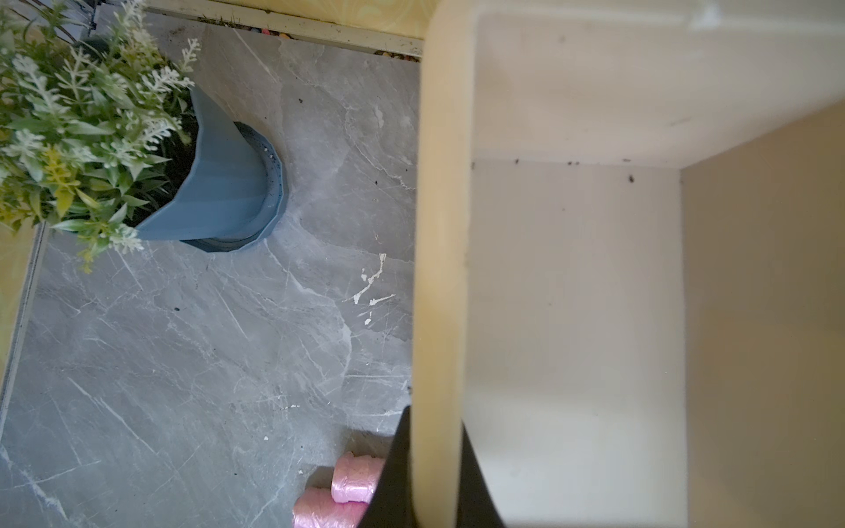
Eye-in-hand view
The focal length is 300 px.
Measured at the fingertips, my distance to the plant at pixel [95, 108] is 23 centimetres.
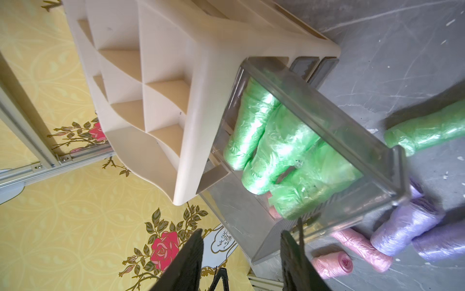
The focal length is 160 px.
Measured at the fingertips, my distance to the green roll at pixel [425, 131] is 26 centimetres.
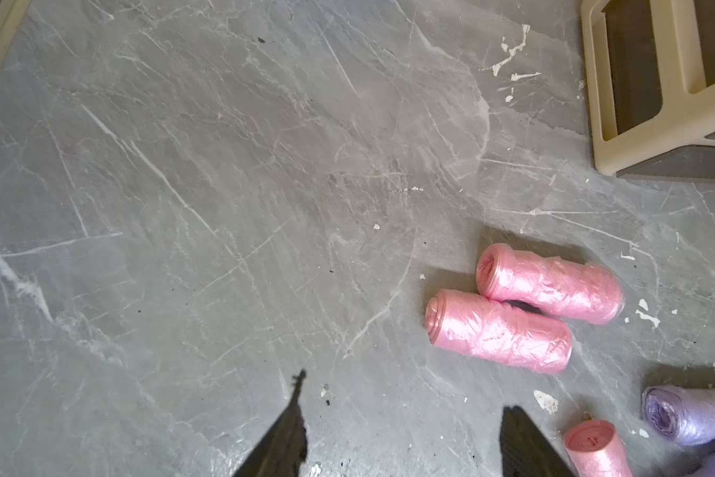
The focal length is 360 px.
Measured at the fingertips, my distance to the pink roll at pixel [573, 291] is 20 centimetres.
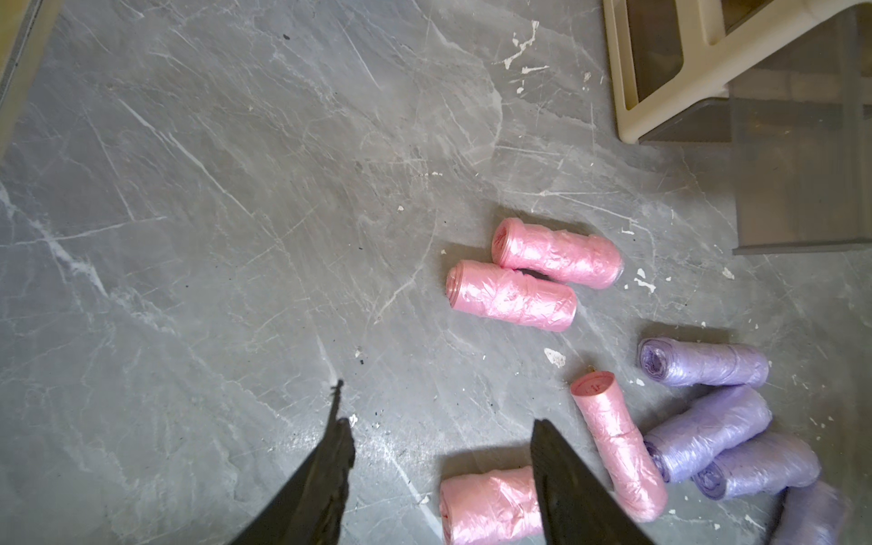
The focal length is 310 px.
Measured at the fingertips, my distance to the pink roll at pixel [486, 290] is 14 centimetres.
